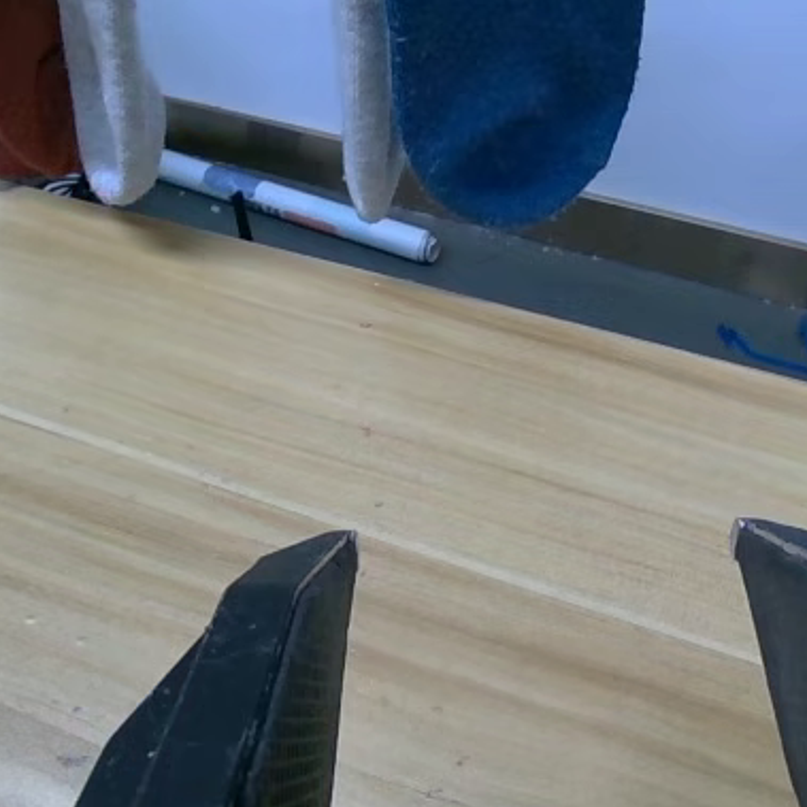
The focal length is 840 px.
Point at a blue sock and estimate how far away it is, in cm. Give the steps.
Pixel: (512, 47)
Opposite edges: (392, 91), (631, 91)
Apparent size = 631 - 392 = 239 px
Real size: about 6.9 cm
Depth = focal length * real size / apparent size = 840 * 6.9 / 239 = 24.3 cm
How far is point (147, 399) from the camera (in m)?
0.260
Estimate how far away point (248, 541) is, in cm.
23.0
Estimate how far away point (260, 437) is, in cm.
25.1
